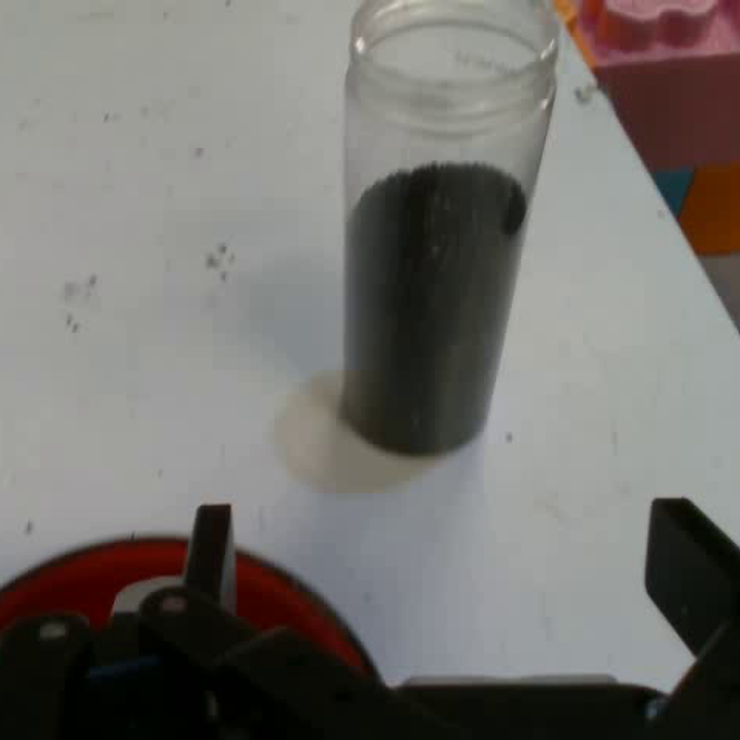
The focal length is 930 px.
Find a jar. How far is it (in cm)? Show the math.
Location: (444, 307)
Endpoints: (346, 224), (525, 227)
Apparent size = √((525 - 346)² + (227 - 224)²) = 179 px
Physical size ≈ 5.9 cm
Distance = focal length × physical size / apparent size = 930 × 5.9 / 179 = 30.7 cm
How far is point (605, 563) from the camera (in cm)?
36.1
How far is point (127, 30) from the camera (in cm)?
63.6
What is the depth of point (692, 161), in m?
1.109
